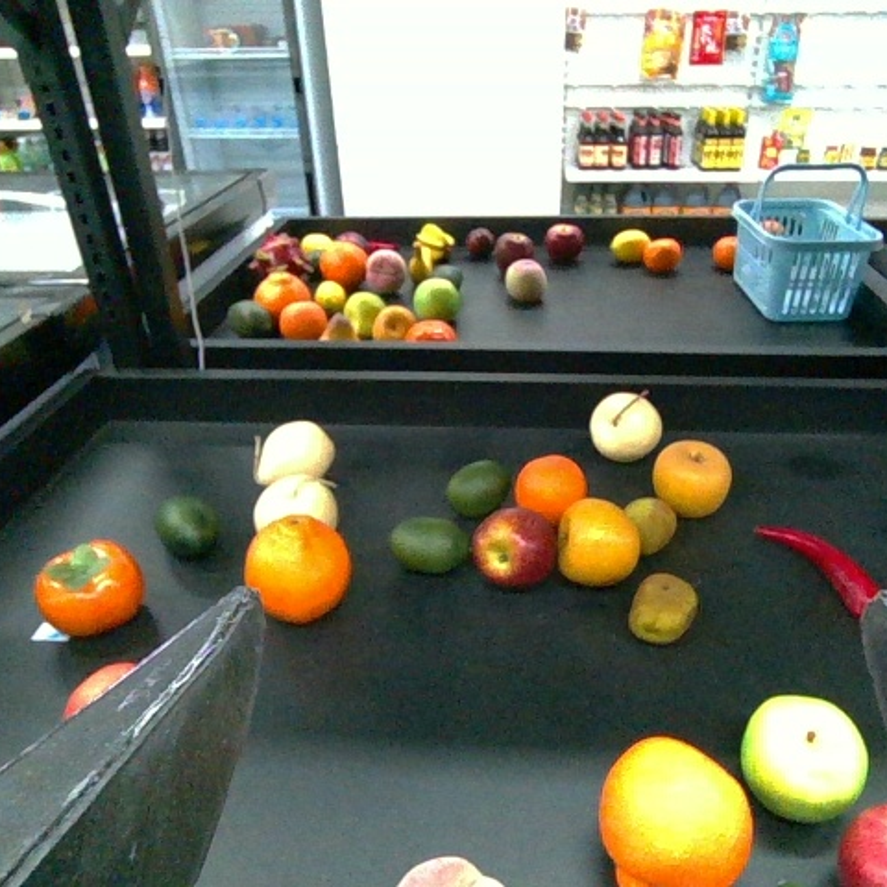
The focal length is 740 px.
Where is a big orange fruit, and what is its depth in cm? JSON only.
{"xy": [675, 814], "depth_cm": 45.2}
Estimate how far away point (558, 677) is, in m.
0.64
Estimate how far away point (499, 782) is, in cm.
55.7
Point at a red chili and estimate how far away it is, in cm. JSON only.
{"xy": [849, 577], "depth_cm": 73.3}
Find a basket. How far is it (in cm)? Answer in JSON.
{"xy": [802, 272], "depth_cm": 142.2}
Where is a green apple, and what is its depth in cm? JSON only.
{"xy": [802, 749], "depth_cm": 51.4}
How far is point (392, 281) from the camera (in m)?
1.59
